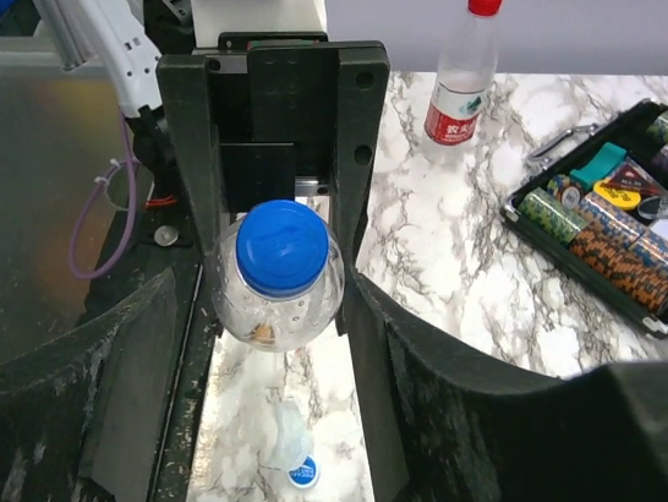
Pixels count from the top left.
> What is the depth value of the yellow disc at [625, 200]? Answer in a sentence.
From the viewpoint of this photo, the yellow disc at [625, 200] is 22.1 inches away.
> For this photo, is the blue cap at [283, 236] or the red-capped bottle at [467, 56] closer to the camera? Answer in a sentence.
Checking the blue cap at [283, 236] against the red-capped bottle at [467, 56], the one with less depth is the blue cap.
> How long would a straight line from the yellow disc at [625, 200] to the red-capped bottle at [467, 56] be? Reply in plain English.
Straight-line distance, the yellow disc at [625, 200] to the red-capped bottle at [467, 56]: 10.3 inches.
> I'm wondering whether the blue cap at [283, 236] is less wide than 0.59 inches.
no
